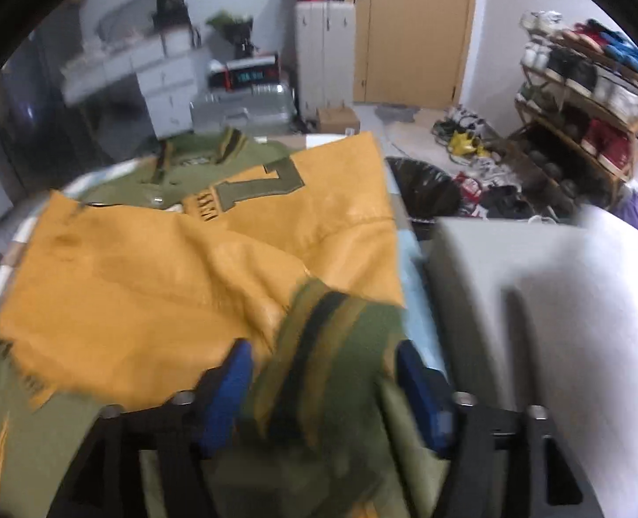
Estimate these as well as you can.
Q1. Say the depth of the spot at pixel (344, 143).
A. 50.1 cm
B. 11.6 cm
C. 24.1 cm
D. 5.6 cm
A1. C

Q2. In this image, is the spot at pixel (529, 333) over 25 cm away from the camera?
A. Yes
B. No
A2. B

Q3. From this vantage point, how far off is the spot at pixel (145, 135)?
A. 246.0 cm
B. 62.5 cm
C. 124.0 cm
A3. C

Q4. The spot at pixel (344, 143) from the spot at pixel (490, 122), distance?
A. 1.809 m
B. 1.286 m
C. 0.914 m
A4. A

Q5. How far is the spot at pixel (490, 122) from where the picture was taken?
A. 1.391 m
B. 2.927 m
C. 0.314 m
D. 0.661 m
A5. A

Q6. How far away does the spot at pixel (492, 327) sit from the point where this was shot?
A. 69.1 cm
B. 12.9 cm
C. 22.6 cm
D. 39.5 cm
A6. B

